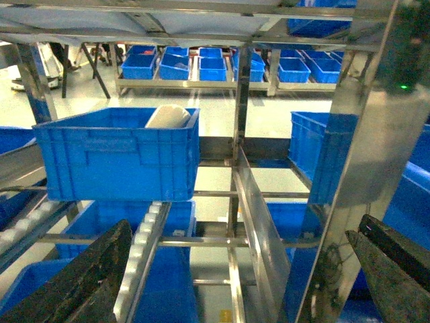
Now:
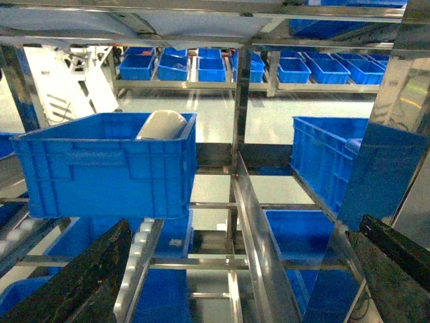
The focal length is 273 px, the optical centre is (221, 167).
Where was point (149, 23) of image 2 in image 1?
[160, 22]
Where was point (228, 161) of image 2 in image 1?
[229, 154]
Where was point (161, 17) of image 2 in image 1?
[171, 17]
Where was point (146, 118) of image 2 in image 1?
[152, 112]
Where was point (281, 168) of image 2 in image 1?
[280, 161]
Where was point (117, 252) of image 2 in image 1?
on the gripper
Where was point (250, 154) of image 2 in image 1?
[251, 147]
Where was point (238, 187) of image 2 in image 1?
[238, 177]
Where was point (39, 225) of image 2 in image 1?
[57, 207]
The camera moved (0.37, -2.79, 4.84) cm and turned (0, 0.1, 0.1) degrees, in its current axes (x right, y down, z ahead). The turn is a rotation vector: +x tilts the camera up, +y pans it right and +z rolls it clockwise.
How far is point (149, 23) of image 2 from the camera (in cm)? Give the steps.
Same point in image 1: (160, 22)
Lens distortion: small
With the camera's turn undone = (160, 22) rotated by (0, -0.1, -0.1) degrees = (159, 22)
Shift in x = 159 - 149 = 10 px
Pixels from centre = 159 - 221 = -62 px
Depth = (focal length * move right - pixels from centre * move ahead) / shift = (273 * 0.37 - (-62) * 4.84) / 10 = (101.01 - (-300.08)) / 10 = 401.09 / 10 = 40.1 cm
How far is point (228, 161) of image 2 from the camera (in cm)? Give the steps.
Same point in image 1: (229, 154)
Lens distortion: small
With the camera's turn undone = (229, 154) rotated by (0, -0.1, -0.1) degrees = (229, 154)
Shift in y = 154 - 161 = -7 px, too small to triangulate
Depth by eye: about 95.1 cm
